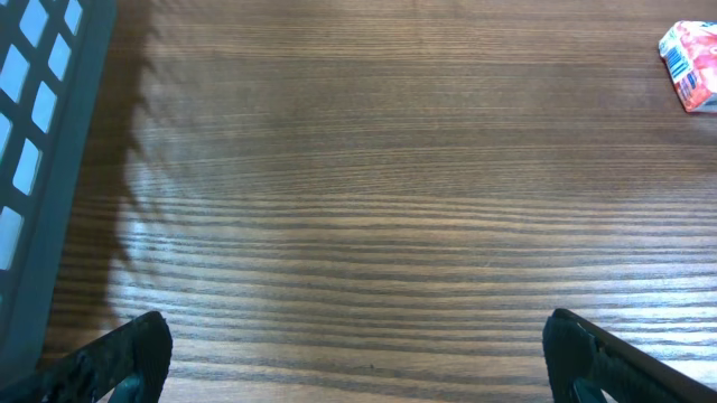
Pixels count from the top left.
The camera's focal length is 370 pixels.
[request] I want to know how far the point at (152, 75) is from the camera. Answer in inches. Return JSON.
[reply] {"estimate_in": 10.7}
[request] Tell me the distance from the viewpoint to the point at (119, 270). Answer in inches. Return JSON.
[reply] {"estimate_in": 8.2}
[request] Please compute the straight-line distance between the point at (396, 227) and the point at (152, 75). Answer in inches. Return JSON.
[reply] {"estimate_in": 8.5}
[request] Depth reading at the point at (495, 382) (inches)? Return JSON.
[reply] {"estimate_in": 7.5}
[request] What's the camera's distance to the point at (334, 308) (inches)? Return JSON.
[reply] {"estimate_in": 8.0}
